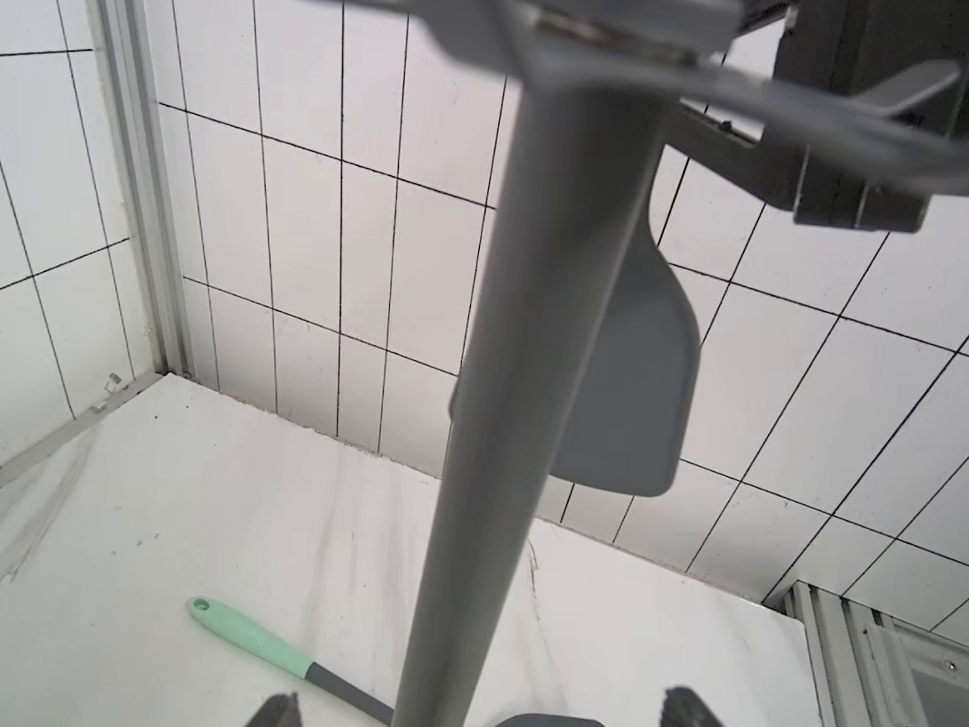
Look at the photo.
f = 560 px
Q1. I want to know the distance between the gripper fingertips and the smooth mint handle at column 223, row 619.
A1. About 37.6 centimetres from the smooth mint handle at column 223, row 619.

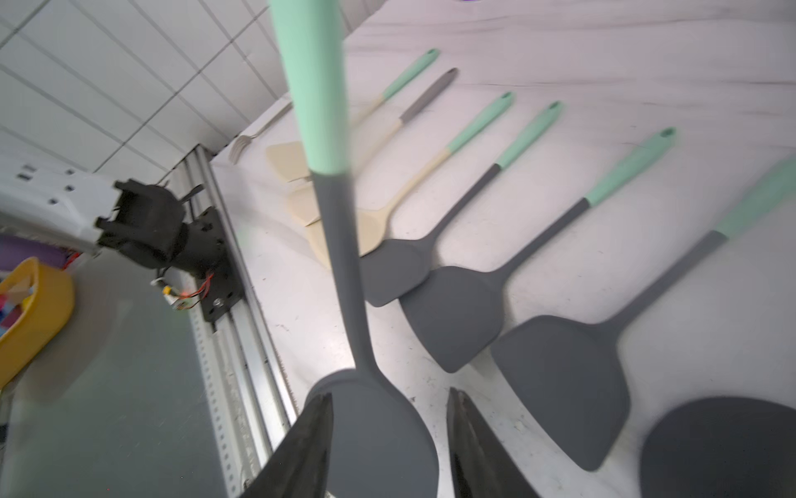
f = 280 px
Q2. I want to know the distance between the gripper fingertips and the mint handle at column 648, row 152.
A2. About 34.9 centimetres from the mint handle at column 648, row 152.

